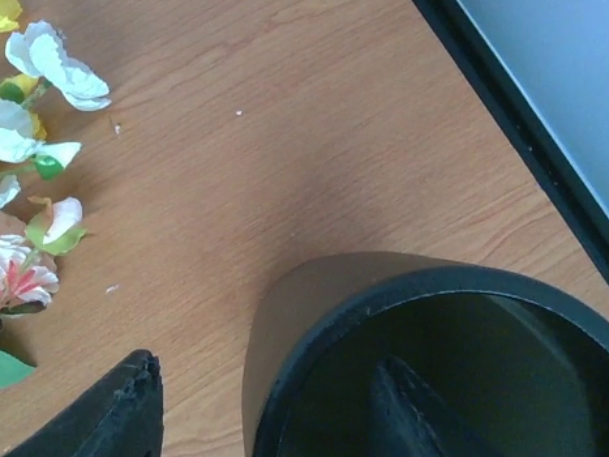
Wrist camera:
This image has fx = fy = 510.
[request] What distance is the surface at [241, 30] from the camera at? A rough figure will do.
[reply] ~32 centimetres.
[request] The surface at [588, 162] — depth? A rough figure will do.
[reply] ~35 centimetres.
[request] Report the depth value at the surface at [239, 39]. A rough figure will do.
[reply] ~32 centimetres.
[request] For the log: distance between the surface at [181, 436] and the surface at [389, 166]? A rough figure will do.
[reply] ~20 centimetres.
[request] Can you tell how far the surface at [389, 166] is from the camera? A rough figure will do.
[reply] ~31 centimetres.
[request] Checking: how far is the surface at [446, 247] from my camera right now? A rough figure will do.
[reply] ~31 centimetres.
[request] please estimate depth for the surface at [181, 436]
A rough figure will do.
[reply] ~29 centimetres.
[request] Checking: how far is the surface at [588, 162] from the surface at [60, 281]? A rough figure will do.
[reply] ~35 centimetres.
